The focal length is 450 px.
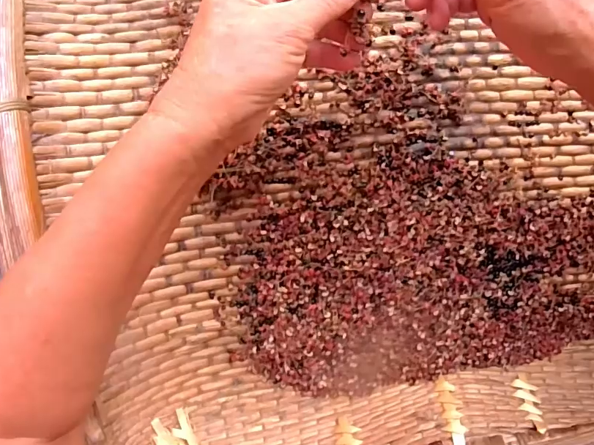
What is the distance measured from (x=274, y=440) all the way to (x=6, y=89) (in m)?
0.33

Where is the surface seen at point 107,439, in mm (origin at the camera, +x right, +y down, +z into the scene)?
(-131, 149, 265)

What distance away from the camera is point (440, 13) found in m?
0.21

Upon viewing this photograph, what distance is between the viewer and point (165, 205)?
199 mm

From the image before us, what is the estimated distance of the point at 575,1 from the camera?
0.15 metres

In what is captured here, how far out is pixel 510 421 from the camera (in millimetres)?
289

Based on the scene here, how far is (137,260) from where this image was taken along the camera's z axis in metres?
0.20

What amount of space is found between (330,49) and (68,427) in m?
0.25

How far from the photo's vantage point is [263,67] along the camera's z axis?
0.588 ft

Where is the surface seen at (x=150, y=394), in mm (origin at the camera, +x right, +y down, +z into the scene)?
(-116, 136, 325)

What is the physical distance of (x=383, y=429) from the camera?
31.5cm

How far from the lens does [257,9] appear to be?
17.8 centimetres

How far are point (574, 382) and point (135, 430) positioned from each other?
364mm

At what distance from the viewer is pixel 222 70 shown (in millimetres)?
178

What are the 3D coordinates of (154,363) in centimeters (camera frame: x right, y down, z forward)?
(-11.2, 11.1, 33.1)
